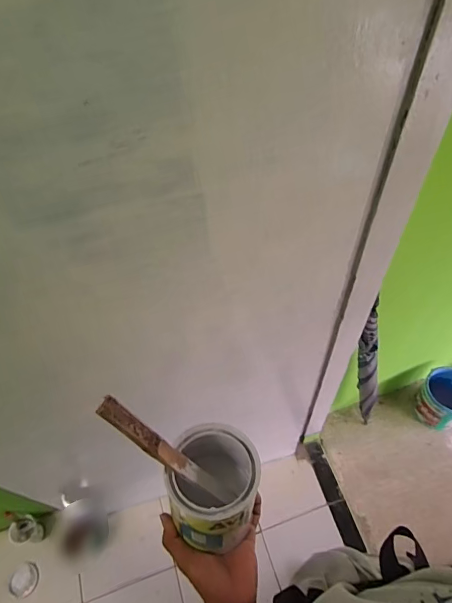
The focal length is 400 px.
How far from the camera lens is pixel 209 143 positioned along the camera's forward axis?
38.5 cm

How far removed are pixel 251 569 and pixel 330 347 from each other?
0.534m

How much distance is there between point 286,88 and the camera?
372mm

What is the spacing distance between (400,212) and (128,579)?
59.80 inches

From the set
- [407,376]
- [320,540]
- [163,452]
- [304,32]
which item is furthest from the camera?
[407,376]

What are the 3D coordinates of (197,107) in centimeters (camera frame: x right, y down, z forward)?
(-2.5, -17.2, 35.6)

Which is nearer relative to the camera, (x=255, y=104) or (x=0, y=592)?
(x=255, y=104)

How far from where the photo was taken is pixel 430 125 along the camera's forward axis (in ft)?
1.562

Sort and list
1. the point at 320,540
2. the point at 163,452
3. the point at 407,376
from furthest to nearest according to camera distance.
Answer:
the point at 407,376, the point at 320,540, the point at 163,452

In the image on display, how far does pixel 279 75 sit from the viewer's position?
0.359 m

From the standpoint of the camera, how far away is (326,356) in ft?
3.191

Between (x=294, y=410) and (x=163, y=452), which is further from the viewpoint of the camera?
(x=294, y=410)

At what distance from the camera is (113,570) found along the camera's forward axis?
1429 millimetres

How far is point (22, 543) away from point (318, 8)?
5.771ft

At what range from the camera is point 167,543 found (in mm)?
479

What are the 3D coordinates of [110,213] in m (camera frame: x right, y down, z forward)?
(-0.123, -0.094, 0.429)

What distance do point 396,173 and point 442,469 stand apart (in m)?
1.367

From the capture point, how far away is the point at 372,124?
16.75 inches

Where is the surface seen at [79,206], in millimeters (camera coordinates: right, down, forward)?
(-149, -97, 408)

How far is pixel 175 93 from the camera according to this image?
1.121 feet

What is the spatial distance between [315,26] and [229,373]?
70.7cm

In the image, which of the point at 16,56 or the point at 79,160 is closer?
the point at 16,56

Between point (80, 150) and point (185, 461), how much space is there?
1.114ft
